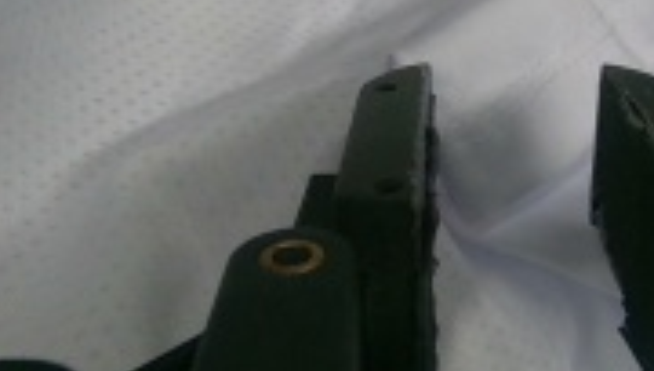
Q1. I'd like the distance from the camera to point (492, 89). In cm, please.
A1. 12.6

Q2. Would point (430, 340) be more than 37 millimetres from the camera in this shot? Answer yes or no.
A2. Yes

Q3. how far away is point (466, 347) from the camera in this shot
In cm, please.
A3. 12.0

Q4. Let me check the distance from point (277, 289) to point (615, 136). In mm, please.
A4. 50

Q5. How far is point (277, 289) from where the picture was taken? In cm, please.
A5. 6.9

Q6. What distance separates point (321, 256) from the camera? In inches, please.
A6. 2.9

